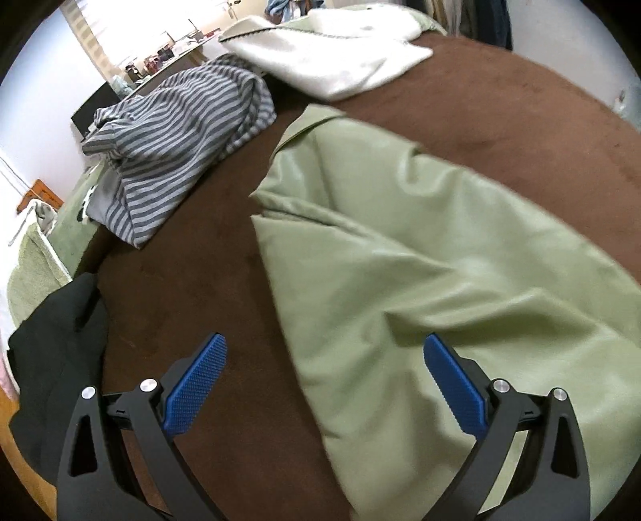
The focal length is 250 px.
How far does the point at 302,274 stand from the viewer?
0.166 metres

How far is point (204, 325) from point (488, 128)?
1.420ft

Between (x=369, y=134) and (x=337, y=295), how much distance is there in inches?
6.29

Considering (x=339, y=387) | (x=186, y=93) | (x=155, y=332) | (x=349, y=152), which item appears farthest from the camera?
(x=186, y=93)

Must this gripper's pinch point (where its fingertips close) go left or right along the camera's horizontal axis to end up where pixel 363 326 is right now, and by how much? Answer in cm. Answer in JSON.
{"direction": "right", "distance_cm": 2.7}

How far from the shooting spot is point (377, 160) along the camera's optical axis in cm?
19.5

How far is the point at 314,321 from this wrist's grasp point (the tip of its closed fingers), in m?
0.027

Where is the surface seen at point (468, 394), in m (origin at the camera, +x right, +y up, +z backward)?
(0.050, -0.044, -0.064)

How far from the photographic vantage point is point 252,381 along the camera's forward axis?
0.612 ft

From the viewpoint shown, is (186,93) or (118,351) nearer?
(118,351)

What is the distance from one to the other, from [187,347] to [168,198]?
9.95 inches

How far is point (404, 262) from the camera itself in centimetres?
14.8

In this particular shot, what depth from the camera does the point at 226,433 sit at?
16.7cm

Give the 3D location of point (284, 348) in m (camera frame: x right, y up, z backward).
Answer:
(-0.030, -0.068, -0.193)

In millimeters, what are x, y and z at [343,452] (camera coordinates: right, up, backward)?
(14, -120, -124)

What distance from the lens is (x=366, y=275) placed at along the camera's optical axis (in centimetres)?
15.2

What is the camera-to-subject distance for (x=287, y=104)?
1.349ft

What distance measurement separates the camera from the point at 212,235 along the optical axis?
0.939 feet

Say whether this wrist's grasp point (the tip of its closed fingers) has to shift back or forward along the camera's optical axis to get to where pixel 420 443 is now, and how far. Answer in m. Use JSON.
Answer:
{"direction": "back", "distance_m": 0.023}

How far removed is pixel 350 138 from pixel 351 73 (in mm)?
254

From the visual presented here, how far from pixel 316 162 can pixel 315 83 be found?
25.2 centimetres

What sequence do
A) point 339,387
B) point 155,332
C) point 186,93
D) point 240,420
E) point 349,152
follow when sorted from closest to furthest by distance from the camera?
point 339,387 → point 240,420 → point 349,152 → point 155,332 → point 186,93

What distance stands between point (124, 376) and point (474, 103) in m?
0.660

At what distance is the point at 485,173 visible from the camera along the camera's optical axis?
21.2 centimetres

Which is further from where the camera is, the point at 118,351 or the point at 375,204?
the point at 118,351

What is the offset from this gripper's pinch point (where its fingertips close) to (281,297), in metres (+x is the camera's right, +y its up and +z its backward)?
(-0.028, 0.012, -0.039)

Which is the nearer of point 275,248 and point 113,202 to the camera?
point 275,248
